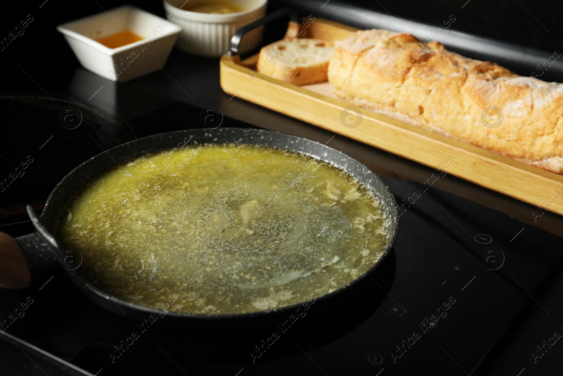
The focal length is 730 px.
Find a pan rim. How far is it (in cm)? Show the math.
Pixel: (100, 294)
Edge pixels: (43, 237), (395, 206)
Apparent size = √((395 - 43)² + (237 - 206)²) = 353 px
Real size ≈ 23.5 cm
Depth = focal length × real size / apparent size = 730 × 23.5 / 353 = 48.6 cm
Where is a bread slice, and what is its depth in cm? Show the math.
Pixel: (297, 60)
Edge pixels: (258, 62), (330, 59)
Apparent size = √((330 - 258)² + (62 - 59)²) = 72 px
Real size ≈ 7.3 cm
Depth = focal length × real size / apparent size = 730 × 7.3 / 72 = 74.0 cm
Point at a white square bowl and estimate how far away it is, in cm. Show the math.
Pixel: (122, 54)
Edge pixels: (67, 41), (174, 42)
Apparent size = √((174 - 67)² + (42 - 41)²) = 107 px
Real size ≈ 11.0 cm
Depth = focal length × real size / apparent size = 730 × 11.0 / 107 = 75.0 cm
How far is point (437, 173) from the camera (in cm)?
63.6
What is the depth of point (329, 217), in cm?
55.2
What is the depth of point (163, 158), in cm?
60.3
